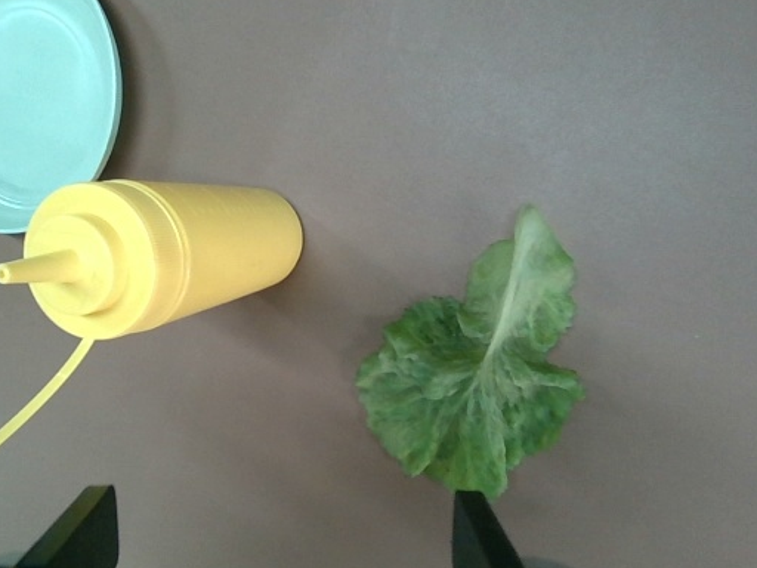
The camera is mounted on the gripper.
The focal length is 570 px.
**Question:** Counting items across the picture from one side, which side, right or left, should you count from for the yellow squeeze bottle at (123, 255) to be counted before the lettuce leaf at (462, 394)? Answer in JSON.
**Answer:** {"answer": "left"}

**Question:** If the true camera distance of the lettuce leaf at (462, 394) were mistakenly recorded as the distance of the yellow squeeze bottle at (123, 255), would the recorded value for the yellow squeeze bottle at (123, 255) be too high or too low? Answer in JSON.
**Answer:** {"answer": "too high"}

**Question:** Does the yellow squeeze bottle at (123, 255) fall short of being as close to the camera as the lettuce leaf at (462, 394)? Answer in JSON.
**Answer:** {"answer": "no"}

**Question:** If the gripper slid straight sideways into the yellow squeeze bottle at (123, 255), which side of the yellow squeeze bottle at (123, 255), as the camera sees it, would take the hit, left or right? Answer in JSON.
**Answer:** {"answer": "right"}

